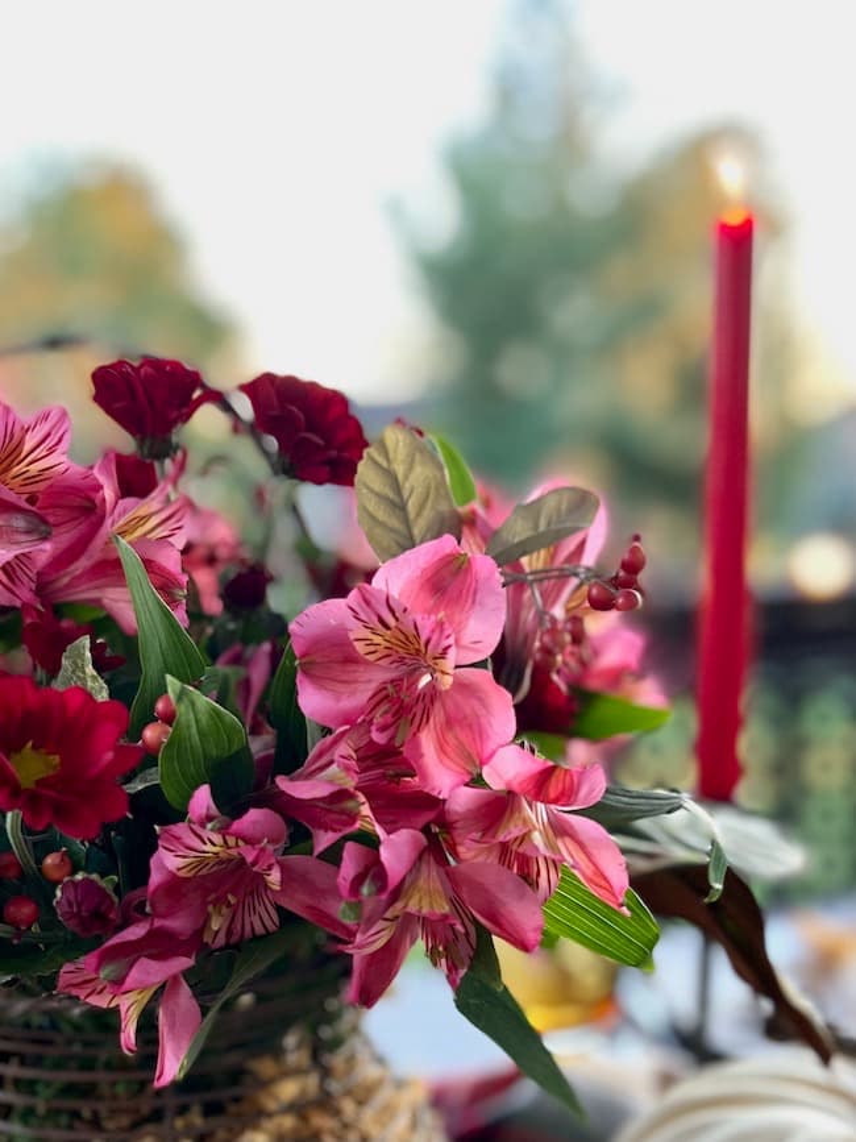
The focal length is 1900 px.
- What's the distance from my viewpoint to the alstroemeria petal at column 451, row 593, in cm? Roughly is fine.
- 51 centimeters
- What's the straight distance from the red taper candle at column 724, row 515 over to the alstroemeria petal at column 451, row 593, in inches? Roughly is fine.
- 9 inches
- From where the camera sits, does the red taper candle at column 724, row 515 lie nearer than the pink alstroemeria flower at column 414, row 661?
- nope
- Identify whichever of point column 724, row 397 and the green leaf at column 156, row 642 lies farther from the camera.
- point column 724, row 397
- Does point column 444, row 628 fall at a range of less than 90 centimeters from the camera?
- yep
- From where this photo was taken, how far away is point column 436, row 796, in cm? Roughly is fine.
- 50 centimeters
